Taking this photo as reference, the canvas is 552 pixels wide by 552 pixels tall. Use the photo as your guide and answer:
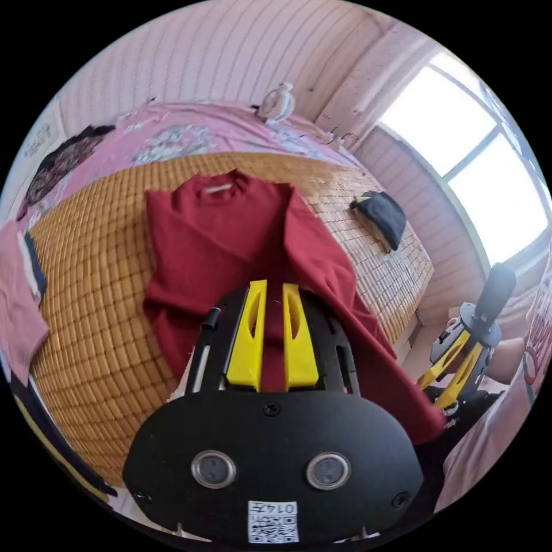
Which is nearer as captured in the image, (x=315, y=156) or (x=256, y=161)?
(x=256, y=161)

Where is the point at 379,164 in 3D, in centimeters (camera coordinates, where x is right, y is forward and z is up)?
(138.1, 158.3, 158.4)

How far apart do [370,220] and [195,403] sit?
2.976 ft

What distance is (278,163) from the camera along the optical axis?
0.682 metres

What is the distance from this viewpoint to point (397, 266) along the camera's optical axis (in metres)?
0.721

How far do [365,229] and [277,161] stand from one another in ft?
1.849

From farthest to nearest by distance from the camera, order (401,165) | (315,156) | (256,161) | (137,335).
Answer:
1. (401,165)
2. (315,156)
3. (256,161)
4. (137,335)

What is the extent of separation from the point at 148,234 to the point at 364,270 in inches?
29.09

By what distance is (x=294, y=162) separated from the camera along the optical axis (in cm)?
75.0

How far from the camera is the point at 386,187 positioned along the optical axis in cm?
165.5

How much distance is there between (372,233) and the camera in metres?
0.720

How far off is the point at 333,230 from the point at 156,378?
72.1 cm

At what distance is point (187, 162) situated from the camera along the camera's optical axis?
0.488 meters

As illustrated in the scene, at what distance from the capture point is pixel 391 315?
559mm

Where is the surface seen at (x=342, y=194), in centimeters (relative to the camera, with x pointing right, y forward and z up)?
(36.7, 78.3, 48.2)

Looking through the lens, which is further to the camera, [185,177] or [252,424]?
[185,177]

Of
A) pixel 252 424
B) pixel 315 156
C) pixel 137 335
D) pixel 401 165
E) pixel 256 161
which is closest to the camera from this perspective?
pixel 252 424

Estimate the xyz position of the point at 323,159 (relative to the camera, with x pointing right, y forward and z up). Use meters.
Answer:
(0.330, 0.933, 0.866)

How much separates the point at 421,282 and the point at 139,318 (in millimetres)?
1357

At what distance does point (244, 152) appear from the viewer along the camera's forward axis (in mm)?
633

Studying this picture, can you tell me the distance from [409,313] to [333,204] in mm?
650

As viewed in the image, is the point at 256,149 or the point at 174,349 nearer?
the point at 174,349

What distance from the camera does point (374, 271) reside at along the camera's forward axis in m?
0.613
